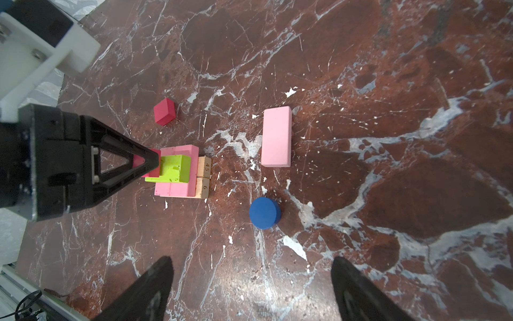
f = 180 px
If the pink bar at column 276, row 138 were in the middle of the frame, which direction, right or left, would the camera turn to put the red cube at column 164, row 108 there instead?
left
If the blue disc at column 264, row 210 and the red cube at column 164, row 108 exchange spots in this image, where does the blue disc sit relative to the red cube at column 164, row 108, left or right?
left
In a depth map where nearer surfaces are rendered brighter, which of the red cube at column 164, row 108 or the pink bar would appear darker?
the red cube
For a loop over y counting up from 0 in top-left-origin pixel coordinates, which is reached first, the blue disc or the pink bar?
the pink bar
